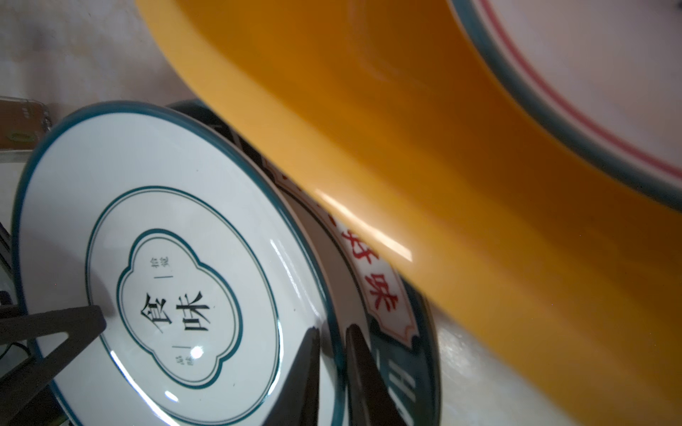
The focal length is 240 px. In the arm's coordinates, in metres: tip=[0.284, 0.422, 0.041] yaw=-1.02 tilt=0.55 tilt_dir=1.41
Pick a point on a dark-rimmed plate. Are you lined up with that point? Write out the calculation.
Dark-rimmed plate: pixel (391, 295)
Going straight down, the gripper lands at: (329, 339)
Error right in the picture ≈ 0.024 m
Error up in the picture ≈ 0.022 m
Picture right, in the arm's axes = (cos(yaw), sin(yaw)) = (cos(-1.02), sin(-1.02)) = (0.523, -0.852)
Picture up, in the arm's axes = (-sin(yaw), cos(yaw)) = (0.852, 0.523)
Move = error right * picture right + error up * picture up = 0.024 * (0.523, -0.852) + 0.022 * (0.852, 0.523) = (0.031, -0.009) m
Goal = tip + move = (0.284, 0.422) + (0.031, -0.009) = (0.315, 0.413) m
Length of the move = sqrt(0.031^2 + (-0.009)^2) = 0.032 m
Lined up (within 0.02 m)? 0.032 >= 0.02, so no
